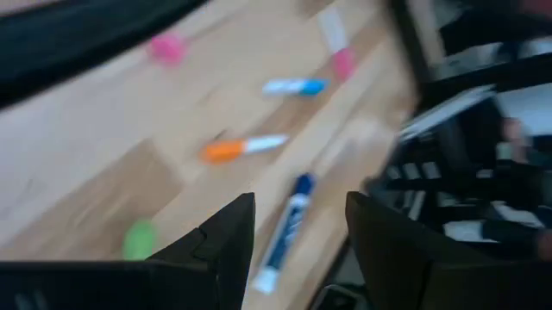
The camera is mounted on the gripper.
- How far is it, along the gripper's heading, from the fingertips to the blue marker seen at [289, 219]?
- 0.133 metres
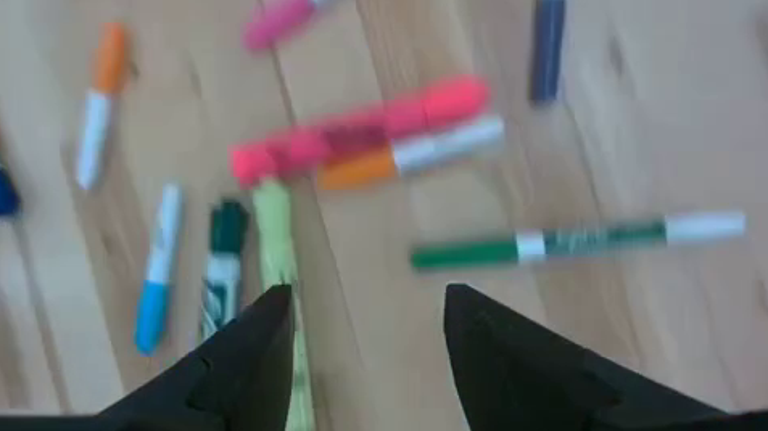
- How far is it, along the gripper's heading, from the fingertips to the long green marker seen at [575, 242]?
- 0.113 metres
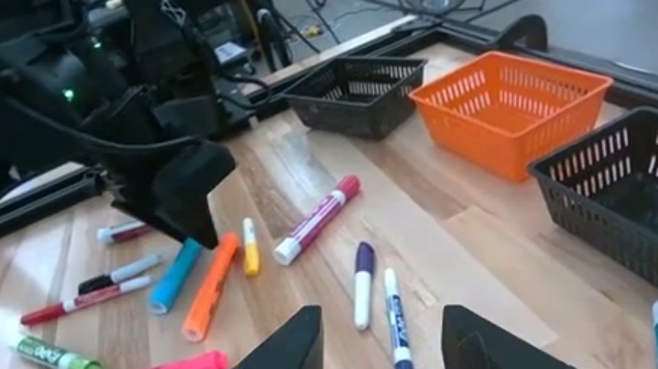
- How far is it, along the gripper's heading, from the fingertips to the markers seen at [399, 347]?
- 0.180 metres
